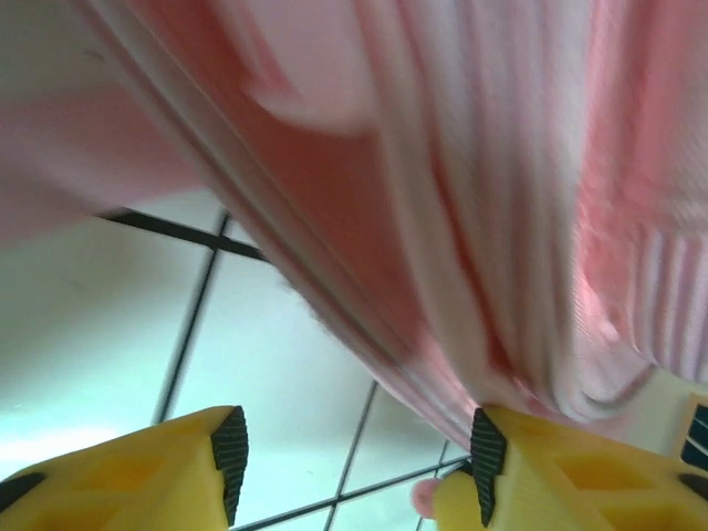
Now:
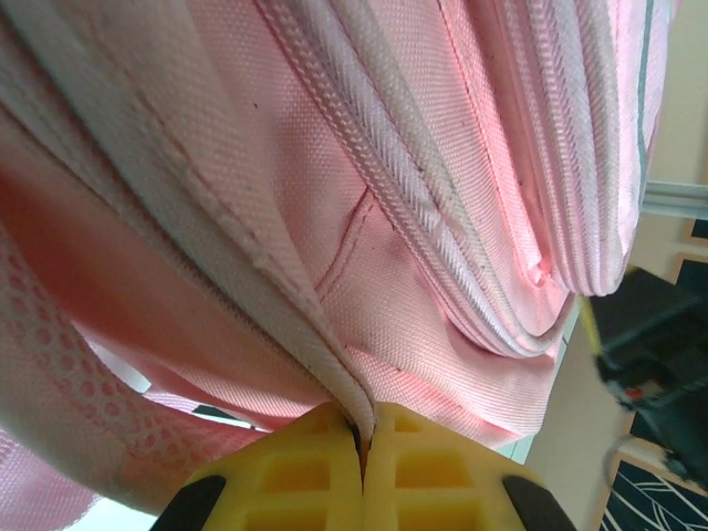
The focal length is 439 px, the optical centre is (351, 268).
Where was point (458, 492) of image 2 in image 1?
on the gripper
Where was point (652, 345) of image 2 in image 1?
out of view
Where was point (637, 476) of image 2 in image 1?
out of view
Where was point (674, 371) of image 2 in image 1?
out of view
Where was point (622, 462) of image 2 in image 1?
[700, 407]
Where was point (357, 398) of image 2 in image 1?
moved
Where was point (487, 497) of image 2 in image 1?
on the gripper
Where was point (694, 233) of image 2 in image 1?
out of view
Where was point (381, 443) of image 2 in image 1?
on the gripper
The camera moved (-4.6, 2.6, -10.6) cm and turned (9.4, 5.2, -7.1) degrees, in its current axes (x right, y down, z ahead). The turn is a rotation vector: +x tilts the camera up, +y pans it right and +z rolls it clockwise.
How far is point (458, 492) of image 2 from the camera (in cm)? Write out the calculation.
Same point in image 1: it moves with the camera, so can't triangulate
Estimated depth ≈ 6.0 cm
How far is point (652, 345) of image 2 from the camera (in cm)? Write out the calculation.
Same point in image 1: out of view, so can't triangulate
Estimated depth ≈ 25.6 cm
